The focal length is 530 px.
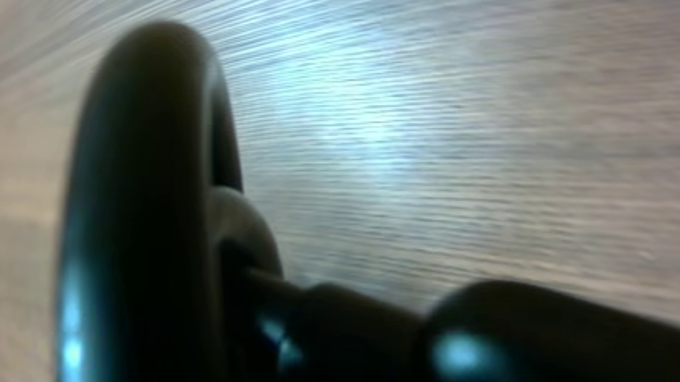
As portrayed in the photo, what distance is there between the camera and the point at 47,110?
406 mm

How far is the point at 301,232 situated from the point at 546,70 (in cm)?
13.2

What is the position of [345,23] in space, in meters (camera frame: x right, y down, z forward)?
(0.002, -0.073, 0.235)

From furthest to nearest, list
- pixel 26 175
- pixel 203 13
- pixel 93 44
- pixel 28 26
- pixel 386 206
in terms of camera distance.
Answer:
pixel 26 175
pixel 28 26
pixel 93 44
pixel 203 13
pixel 386 206

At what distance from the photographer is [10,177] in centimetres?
46.8

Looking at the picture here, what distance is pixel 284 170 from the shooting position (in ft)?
0.88

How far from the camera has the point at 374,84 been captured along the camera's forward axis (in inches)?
9.10

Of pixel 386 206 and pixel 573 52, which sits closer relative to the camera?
pixel 573 52

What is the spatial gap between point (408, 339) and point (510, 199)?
0.506ft

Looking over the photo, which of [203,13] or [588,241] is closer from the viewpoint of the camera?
[588,241]

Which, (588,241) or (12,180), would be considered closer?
(588,241)

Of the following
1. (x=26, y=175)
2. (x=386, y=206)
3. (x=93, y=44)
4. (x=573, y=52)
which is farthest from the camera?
(x=26, y=175)

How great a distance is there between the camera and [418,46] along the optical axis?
0.713 ft

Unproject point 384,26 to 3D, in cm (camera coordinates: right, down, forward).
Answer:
(1.8, -6.8, 22.4)

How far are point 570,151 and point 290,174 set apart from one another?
12.7cm

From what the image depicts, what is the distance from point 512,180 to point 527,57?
0.144ft

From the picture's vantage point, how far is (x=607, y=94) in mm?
183

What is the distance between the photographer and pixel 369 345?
63mm

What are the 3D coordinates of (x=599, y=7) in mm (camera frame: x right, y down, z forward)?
(82, -59, 181)

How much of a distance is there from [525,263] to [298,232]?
109 millimetres

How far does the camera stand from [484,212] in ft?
0.69

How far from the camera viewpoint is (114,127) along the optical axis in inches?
2.11

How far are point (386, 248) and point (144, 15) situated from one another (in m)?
0.21
